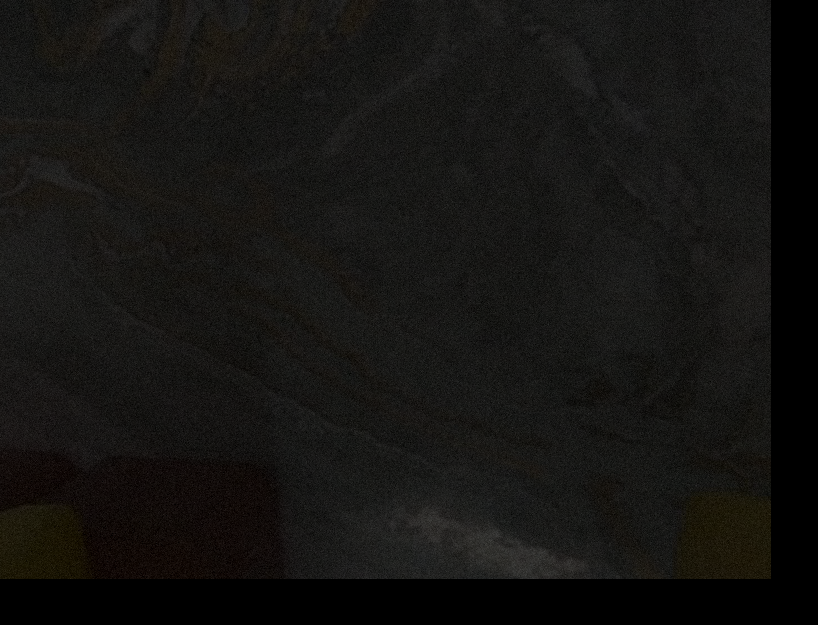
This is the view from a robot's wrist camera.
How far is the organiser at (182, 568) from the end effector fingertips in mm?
21
